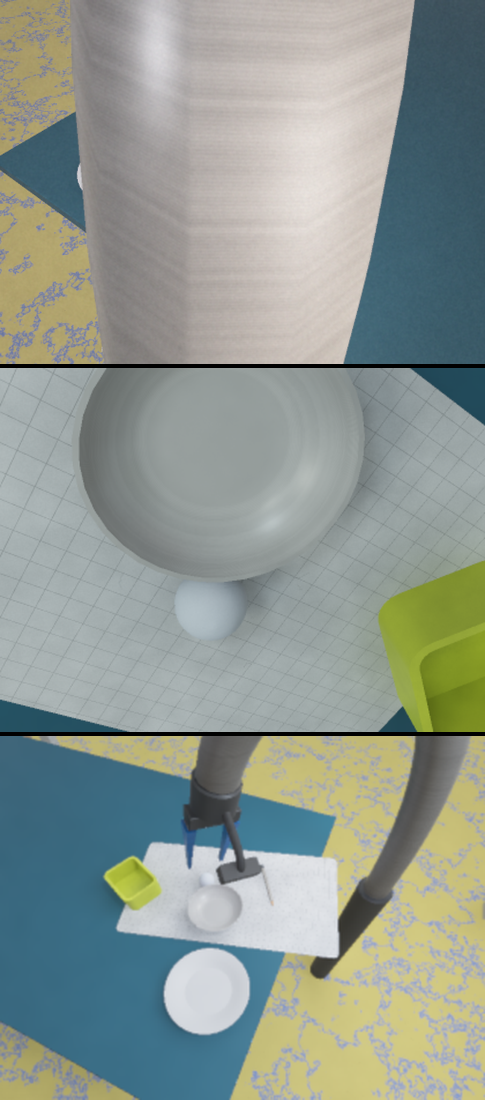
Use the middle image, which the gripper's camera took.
The z-distance from the camera to the ball at 210,607 is 27.7 cm.
Straight-line distance, the bin at 477,667 to the spot at pixel 395,591: 11.7 cm.
The image puts the bin at 477,667 at a depth of 40.0 cm.
Behind the spot at pixel 201,603, at a greater camera distance, sits the spot at pixel 446,548, by 5.7 cm.
The spot at pixel 14,710 appears at a camera distance of 34.6 cm.
Looking through the camera, the spot at pixel 395,591 is about 34.7 cm away.
Relative to the camera, the spot at pixel 320,501 sits at a depth of 27.5 cm.
